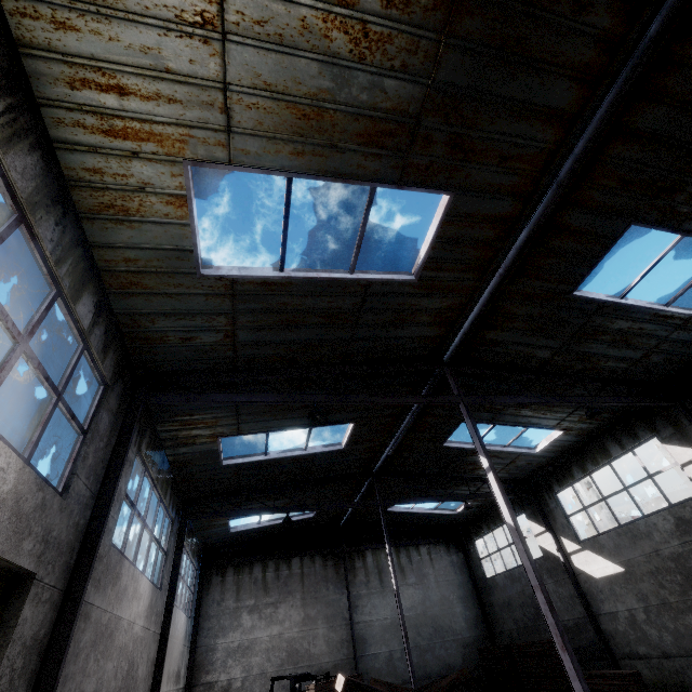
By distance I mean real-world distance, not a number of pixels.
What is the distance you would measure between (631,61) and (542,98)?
1.38m

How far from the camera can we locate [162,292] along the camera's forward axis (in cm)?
639

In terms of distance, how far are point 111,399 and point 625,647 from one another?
18672 mm

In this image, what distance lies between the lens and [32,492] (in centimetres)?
432

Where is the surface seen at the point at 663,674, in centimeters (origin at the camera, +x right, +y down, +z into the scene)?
(1047, 1083, 1141)

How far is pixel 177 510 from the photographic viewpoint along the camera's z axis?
12.6 m

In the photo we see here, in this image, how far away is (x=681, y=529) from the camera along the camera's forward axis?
11.1 metres

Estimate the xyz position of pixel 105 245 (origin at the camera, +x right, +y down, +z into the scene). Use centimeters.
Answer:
(-384, -160, 552)

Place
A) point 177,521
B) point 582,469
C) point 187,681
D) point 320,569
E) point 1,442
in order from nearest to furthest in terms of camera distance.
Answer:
point 1,442, point 177,521, point 582,469, point 187,681, point 320,569

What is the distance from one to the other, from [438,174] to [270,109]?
2.90m

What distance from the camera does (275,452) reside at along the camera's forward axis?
12.6m

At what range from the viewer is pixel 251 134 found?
484 centimetres

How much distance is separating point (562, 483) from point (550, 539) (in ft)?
9.16

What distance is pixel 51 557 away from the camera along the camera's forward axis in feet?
15.7

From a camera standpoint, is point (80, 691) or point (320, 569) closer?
point (80, 691)

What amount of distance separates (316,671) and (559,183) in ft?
73.6

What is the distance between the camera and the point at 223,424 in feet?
33.3

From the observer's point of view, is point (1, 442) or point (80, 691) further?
point (80, 691)

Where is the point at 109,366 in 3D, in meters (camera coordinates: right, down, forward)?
(-4.34, 0.37, 6.36)

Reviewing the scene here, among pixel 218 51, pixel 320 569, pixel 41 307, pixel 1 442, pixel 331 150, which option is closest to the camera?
pixel 1 442

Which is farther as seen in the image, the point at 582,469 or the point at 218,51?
the point at 582,469

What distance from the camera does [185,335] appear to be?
729 cm

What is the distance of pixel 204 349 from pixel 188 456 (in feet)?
17.0
